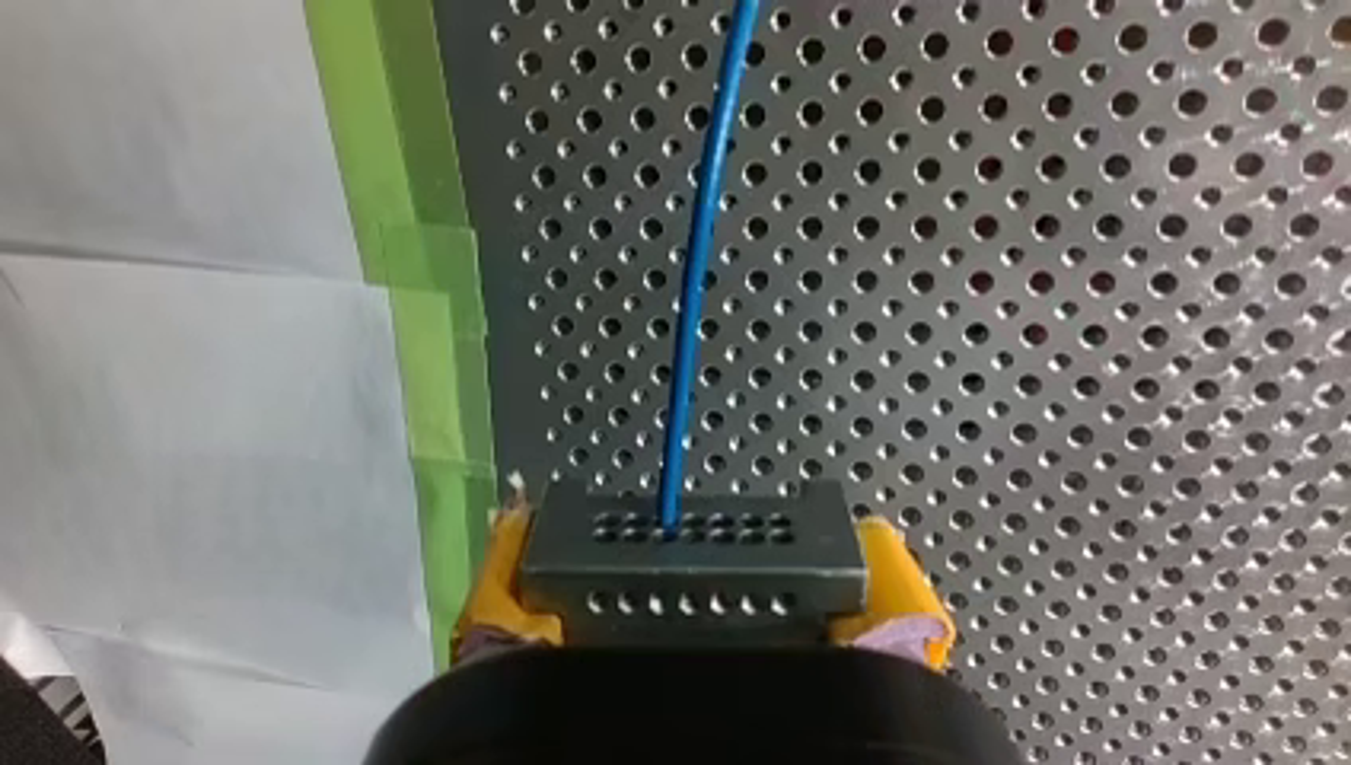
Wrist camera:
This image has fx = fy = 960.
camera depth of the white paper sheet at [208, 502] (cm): 48.7
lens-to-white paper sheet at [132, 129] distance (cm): 39.6
